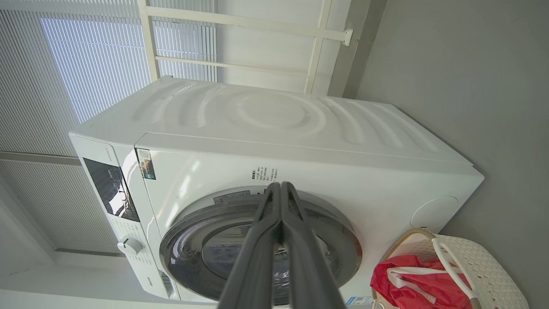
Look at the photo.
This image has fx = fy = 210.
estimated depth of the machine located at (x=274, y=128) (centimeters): 49
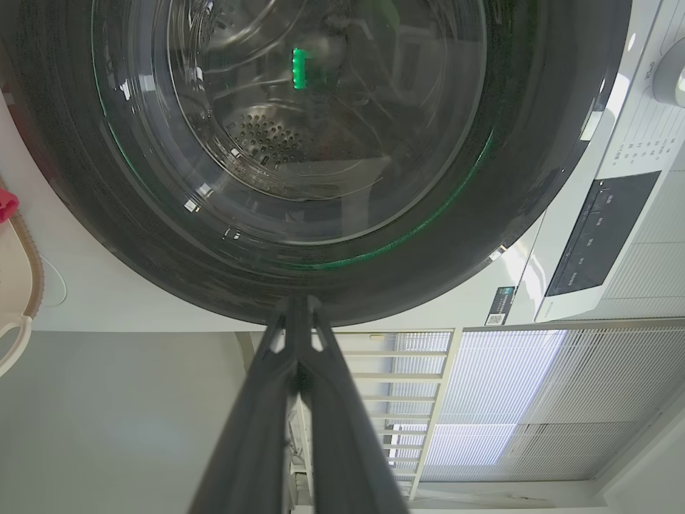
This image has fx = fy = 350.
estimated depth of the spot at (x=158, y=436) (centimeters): 93
